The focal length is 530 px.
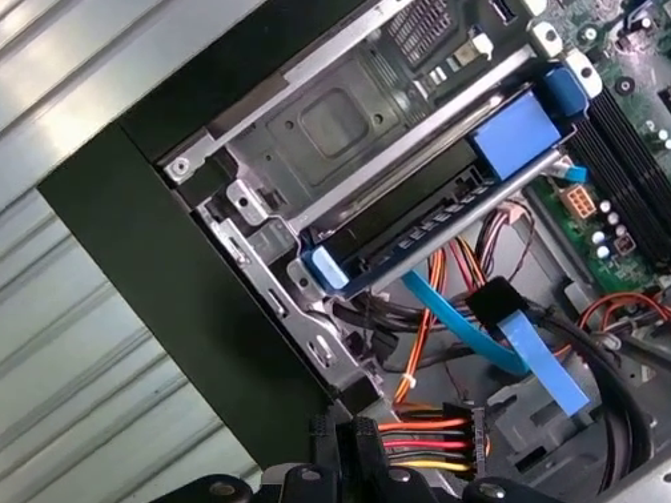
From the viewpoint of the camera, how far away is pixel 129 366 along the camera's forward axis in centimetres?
35.1

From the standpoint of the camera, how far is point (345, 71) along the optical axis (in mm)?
331

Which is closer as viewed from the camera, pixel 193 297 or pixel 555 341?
pixel 193 297

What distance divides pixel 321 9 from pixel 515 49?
75 mm

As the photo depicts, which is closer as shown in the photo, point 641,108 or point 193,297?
point 193,297

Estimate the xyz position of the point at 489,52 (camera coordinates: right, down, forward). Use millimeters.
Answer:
(64, -84, 222)

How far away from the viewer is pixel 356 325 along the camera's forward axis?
29.4 cm

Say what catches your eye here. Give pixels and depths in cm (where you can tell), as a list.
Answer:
- light-blue data cable (463, 328)
- connector (477, 439): 18.1 cm

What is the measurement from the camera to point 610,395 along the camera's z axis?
0.273 meters

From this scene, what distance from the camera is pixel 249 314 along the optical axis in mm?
176

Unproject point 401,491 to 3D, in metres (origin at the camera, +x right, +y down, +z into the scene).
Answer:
(0.012, 0.045, 0.100)

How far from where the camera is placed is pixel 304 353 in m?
0.184

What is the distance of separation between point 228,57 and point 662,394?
0.270 meters

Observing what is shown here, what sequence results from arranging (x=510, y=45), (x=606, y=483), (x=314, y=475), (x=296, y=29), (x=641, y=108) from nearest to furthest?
(x=314, y=475) → (x=296, y=29) → (x=510, y=45) → (x=606, y=483) → (x=641, y=108)

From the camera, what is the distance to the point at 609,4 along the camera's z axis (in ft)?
1.059

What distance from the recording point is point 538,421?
30.8 cm

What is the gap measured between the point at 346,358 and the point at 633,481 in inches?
4.73

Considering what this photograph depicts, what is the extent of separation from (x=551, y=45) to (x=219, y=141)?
0.120 m
